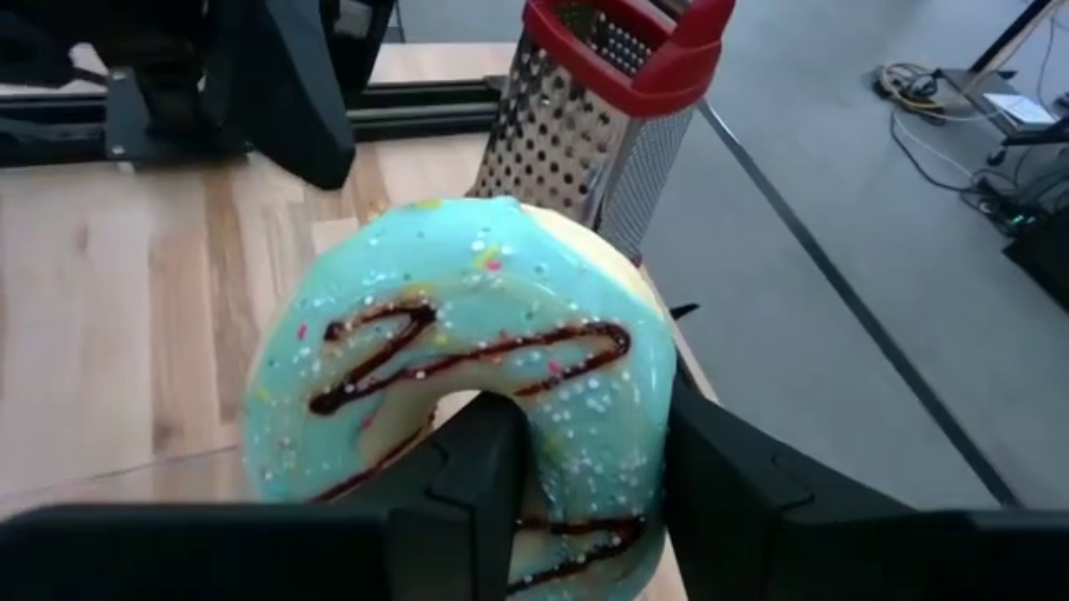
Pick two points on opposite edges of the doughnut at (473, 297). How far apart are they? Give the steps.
True span: about 6.9 cm
Edge pixels: (282, 306), (661, 456)
Span in pixels = sqrt((661 - 282)^2 + (456 - 306)^2) = 408 px
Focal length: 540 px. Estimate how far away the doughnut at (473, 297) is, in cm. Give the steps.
Depth = focal length * true span / span in pixels = 540 * 6.9 / 408 = 9.1 cm
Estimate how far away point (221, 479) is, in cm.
37.6
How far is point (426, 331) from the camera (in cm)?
8.6
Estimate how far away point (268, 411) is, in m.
0.091
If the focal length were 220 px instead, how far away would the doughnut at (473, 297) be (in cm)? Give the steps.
Depth = focal length * true span / span in pixels = 220 * 6.9 / 408 = 3.7 cm
